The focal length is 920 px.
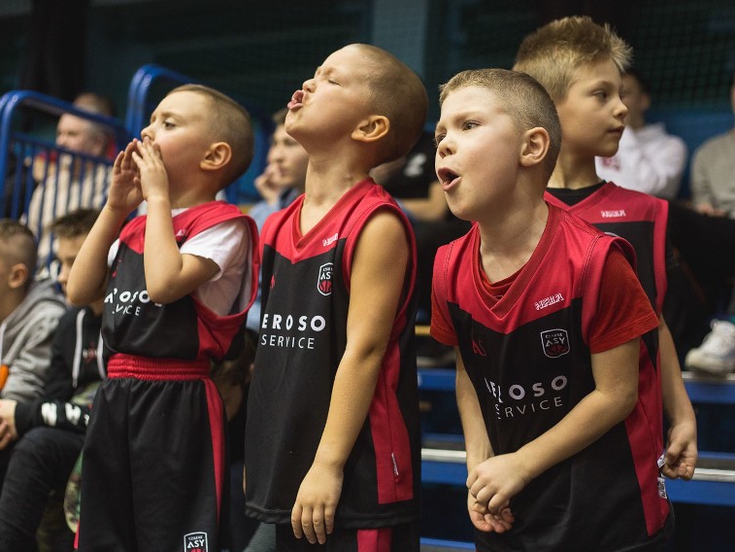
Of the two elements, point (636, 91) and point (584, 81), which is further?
point (636, 91)

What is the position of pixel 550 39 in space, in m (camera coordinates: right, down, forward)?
(0.42, -0.55, 2.14)

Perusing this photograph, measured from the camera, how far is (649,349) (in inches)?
67.6

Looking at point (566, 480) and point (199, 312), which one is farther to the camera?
point (199, 312)

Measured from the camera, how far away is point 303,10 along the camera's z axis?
596 cm

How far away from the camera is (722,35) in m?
4.58

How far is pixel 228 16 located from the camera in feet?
20.5

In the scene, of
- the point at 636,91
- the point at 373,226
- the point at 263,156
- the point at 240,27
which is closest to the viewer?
the point at 373,226

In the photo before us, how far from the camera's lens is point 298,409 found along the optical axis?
1.80 m

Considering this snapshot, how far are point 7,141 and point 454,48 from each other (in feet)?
8.44

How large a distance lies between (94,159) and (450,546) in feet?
8.49

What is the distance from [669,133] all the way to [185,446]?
10.8 feet

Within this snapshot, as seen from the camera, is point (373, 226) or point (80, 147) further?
point (80, 147)

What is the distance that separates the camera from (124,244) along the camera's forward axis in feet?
7.17

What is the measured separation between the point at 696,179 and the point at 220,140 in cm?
254

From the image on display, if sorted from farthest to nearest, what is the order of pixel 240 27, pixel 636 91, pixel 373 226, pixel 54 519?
1. pixel 240 27
2. pixel 636 91
3. pixel 54 519
4. pixel 373 226

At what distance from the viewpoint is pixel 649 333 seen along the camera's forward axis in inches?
67.9

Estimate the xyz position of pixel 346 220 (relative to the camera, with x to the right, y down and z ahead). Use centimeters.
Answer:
(-4, -11, 187)

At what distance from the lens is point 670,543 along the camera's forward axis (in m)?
3.15

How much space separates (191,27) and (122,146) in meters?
2.37

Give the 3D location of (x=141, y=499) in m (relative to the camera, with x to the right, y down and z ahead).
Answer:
(-0.49, 0.48, 2.00)

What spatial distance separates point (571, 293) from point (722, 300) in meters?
2.38

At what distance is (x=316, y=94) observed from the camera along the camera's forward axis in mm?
1988
